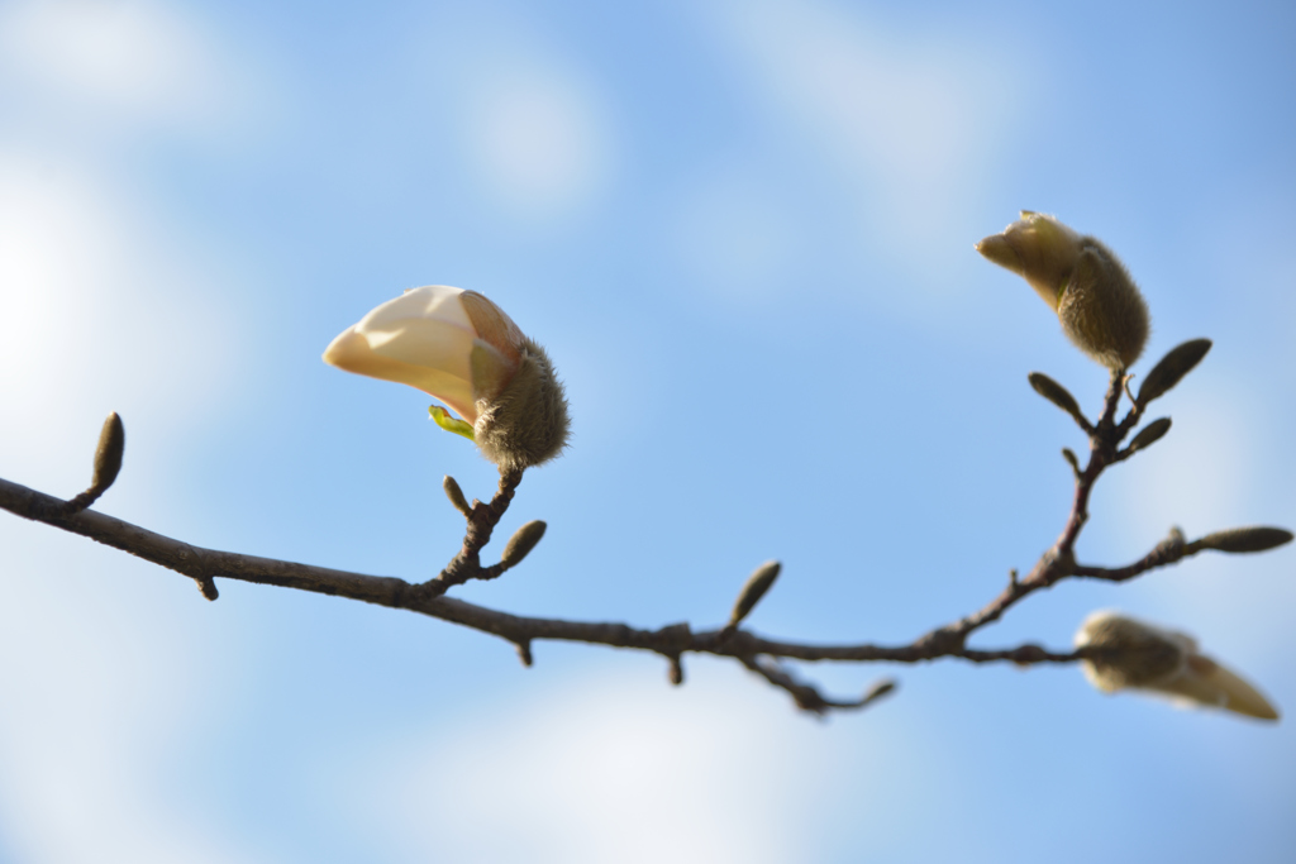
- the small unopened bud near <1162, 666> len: 40 mm
